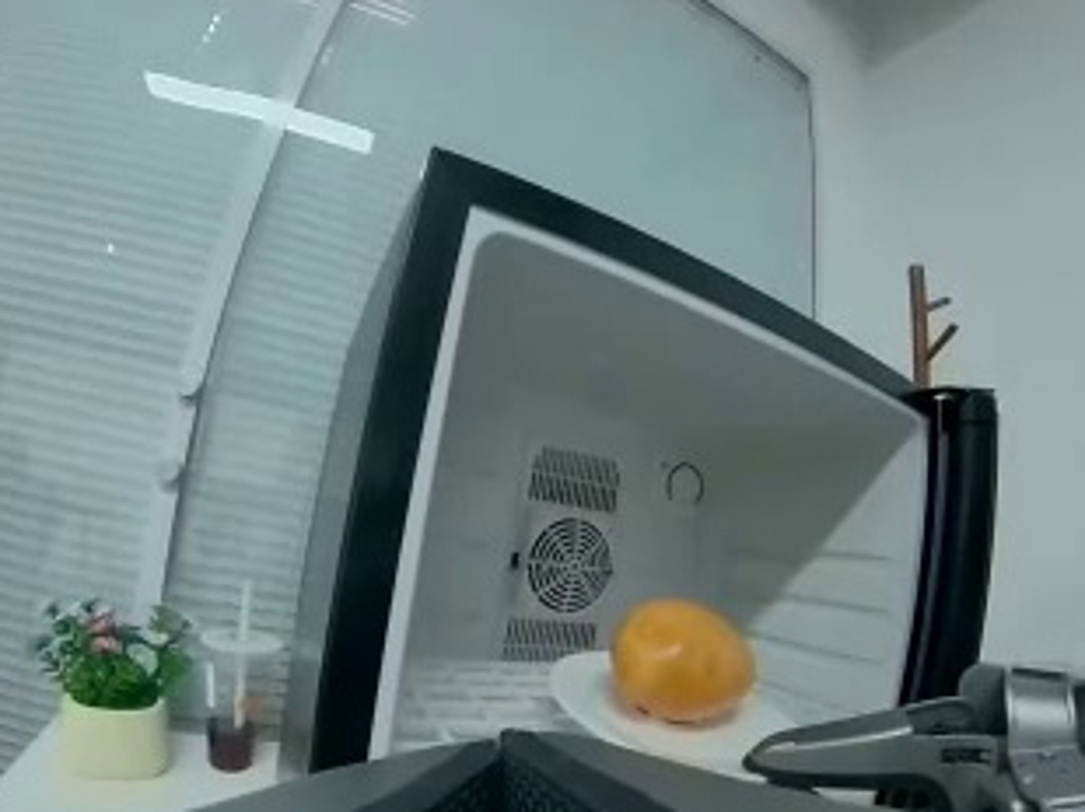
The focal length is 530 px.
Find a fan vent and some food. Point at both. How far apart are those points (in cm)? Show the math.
Fan vent: pixel (572, 561), depth ≈ 44.5 cm
Food: pixel (680, 663), depth ≈ 26.6 cm
Gap across the image ≈ 4.6 cm
Depth gap = 44.5 - 26.6 = 17.9 cm
Total distance = √(gap across the image² + depth gap²) = √(4.6² + 17.9²) = 18.5 cm
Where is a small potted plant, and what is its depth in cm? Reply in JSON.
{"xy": [113, 670], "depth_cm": 44.3}
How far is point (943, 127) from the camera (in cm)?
97.4
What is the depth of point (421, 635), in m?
0.398
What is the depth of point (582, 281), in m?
0.241
